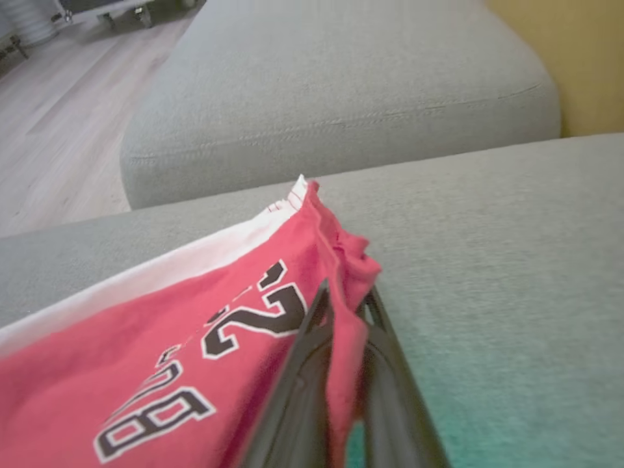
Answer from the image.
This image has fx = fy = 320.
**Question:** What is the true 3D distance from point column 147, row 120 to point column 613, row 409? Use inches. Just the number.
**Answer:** 19.4

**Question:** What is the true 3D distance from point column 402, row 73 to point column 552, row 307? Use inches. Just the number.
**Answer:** 12.5

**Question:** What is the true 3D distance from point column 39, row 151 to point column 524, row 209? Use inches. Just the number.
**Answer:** 63.4

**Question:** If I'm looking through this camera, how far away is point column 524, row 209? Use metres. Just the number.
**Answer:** 0.174

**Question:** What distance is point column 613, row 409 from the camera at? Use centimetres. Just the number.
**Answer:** 10.1

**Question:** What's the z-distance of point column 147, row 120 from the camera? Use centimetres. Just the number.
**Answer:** 42.2

